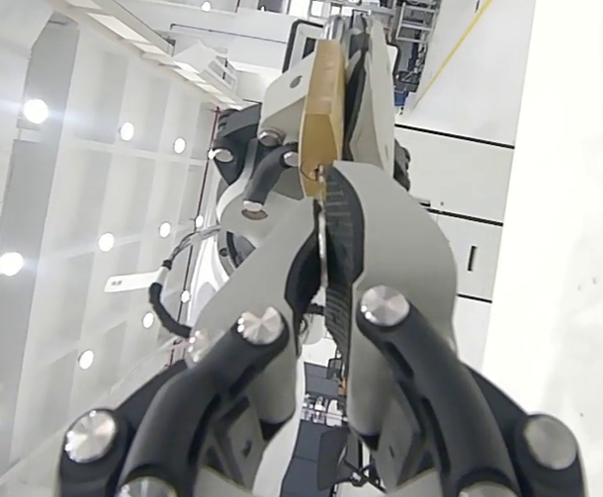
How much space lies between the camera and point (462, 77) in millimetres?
4149

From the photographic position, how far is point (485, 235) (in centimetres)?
195.5

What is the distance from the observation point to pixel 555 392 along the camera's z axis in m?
0.405

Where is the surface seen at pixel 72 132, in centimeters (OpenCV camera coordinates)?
(-236.3, -121.9, 486.4)

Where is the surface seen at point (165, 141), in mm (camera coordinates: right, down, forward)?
(-1782, -1472, 6371)

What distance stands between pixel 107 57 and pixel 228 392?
5805mm

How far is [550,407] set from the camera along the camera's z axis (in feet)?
1.347

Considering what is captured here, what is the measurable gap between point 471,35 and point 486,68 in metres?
0.880

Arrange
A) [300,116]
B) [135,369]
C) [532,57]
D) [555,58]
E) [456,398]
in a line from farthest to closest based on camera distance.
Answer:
[135,369] > [532,57] > [555,58] > [300,116] > [456,398]

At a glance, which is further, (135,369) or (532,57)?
(135,369)

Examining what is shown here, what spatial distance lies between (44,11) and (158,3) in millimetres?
1510

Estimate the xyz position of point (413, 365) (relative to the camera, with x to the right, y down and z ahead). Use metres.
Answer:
(0.019, 0.018, 0.078)

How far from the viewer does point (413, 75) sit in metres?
6.156

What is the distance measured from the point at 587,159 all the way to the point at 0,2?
469.2cm

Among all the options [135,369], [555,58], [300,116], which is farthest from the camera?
[135,369]

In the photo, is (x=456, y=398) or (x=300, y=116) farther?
(x=300, y=116)

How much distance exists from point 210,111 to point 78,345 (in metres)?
3.763

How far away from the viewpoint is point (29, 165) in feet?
14.898

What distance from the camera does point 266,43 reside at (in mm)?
5237

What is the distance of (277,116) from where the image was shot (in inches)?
6.63

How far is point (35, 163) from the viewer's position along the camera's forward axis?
180.07 inches

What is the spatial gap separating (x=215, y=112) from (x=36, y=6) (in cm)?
344.1
